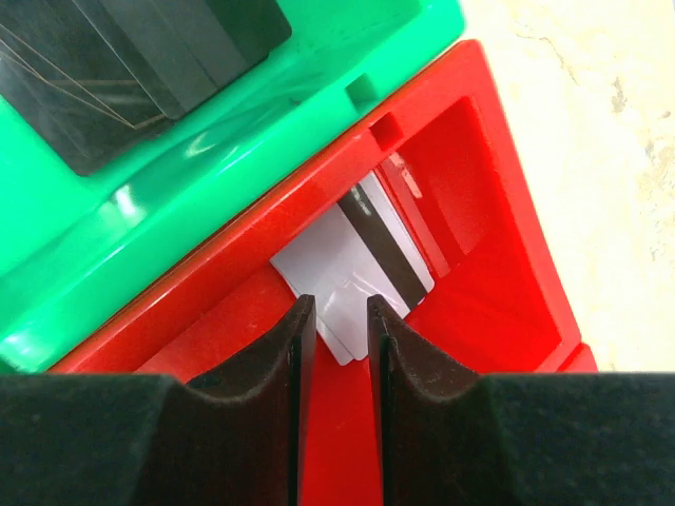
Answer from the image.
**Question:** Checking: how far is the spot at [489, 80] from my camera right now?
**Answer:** approximately 4.1 in

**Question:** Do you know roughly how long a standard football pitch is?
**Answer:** About 105 metres

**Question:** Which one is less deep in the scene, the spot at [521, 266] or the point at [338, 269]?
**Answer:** the spot at [521, 266]

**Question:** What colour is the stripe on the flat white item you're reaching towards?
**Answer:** The stripe is black.

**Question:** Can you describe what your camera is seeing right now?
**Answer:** I see my two dark gripper fingers over a red plastic bin that holds a flat white item with a black stripe, next to a green bin with a black object in it, on a pale, marked surface.

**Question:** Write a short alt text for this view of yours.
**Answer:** A robot gripper reaches over a red bin beside a green one.

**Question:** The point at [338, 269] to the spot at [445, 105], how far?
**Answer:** approximately 3.7 in

